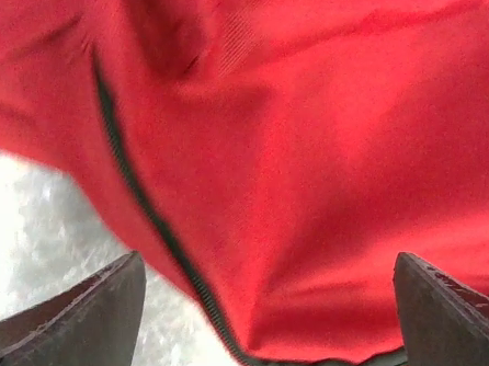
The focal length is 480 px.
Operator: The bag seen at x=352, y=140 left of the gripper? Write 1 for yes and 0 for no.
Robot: 0
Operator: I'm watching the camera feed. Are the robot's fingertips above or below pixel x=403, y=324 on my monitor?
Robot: The robot's fingertips appear above pixel x=403, y=324 in the photo.
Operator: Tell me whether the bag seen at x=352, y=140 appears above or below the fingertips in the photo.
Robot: In the photo, the bag seen at x=352, y=140 is above the fingertips.
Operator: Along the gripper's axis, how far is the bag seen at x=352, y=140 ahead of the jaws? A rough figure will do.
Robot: Estimated 92mm.
